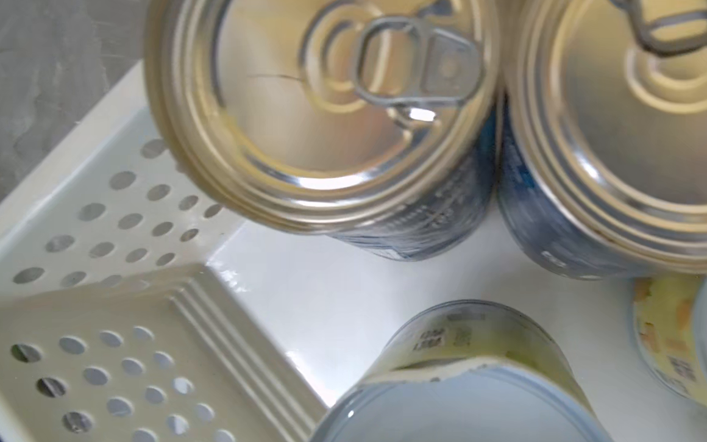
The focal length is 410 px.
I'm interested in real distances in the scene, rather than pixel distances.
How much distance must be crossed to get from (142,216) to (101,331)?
50 mm

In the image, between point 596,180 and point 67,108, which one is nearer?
point 596,180

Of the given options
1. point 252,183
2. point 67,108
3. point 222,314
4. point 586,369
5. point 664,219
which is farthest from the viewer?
point 67,108

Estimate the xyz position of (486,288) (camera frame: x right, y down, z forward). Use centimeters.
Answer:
(6.5, 3.1, 18.8)

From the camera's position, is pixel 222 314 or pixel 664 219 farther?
pixel 222 314

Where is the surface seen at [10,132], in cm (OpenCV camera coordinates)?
(-17.9, -4.3, 28.1)

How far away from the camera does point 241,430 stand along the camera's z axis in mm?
201

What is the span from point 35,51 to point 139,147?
16.7 centimetres

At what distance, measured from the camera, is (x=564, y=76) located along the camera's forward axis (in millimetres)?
90

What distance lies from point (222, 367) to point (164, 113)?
143mm

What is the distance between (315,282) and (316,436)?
0.456ft

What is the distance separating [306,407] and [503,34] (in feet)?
0.587

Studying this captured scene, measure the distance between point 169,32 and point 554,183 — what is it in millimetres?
101

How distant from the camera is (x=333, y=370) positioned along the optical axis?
206 millimetres

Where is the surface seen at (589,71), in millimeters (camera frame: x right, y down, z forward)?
(55, -33, 88)

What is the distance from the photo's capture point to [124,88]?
0.157 m

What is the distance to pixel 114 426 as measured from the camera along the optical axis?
16.8 centimetres

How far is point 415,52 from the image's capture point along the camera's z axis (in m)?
0.101

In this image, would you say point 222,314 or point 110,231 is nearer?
point 110,231

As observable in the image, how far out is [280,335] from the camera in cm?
21.6

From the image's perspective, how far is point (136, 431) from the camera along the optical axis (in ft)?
0.563

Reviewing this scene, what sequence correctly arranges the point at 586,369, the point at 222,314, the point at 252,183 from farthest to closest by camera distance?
the point at 222,314, the point at 586,369, the point at 252,183

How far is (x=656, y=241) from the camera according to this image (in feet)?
0.257
